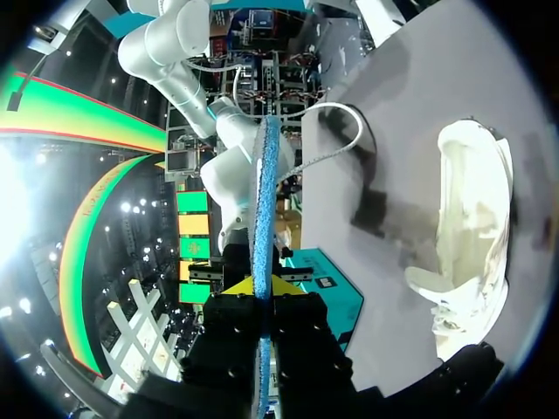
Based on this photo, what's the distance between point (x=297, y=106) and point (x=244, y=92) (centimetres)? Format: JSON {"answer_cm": 72}
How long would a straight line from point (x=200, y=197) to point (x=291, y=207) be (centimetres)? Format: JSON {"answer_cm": 437}
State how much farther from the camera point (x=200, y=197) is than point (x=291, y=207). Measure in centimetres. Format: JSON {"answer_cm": 282}
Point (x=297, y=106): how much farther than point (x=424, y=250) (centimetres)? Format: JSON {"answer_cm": 197}
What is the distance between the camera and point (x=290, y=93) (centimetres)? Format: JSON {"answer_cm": 209}
